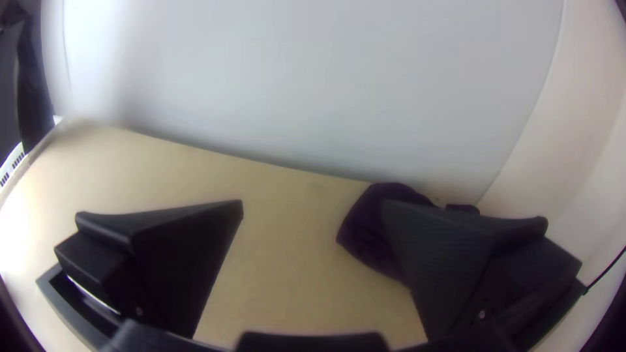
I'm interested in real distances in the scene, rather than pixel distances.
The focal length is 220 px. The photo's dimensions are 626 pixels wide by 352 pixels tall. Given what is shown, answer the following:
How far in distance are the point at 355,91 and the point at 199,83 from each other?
38.7cm

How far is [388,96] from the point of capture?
1.566 feet

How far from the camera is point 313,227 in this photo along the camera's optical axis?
1.211ft

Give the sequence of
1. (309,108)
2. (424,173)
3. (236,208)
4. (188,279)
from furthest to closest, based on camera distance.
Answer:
(424,173)
(309,108)
(236,208)
(188,279)

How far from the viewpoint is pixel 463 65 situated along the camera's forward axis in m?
0.40

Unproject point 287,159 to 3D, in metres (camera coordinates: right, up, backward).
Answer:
(-0.072, -0.027, -0.615)

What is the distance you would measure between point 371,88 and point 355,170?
0.788 feet

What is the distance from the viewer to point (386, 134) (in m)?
0.54

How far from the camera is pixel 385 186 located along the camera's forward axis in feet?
1.36

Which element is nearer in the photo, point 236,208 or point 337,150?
point 236,208

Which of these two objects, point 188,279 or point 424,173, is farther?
point 424,173

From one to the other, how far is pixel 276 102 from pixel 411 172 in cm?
41.8

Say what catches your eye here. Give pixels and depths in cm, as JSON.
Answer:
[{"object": "bunched cloth", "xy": [366, 231], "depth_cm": 32.6}]

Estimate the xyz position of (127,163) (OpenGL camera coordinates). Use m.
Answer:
(-0.434, -0.032, -0.388)

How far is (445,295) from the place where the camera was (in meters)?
0.05

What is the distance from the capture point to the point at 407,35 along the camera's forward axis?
1.283 ft

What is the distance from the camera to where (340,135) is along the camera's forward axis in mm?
550

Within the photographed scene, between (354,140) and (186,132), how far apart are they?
489mm
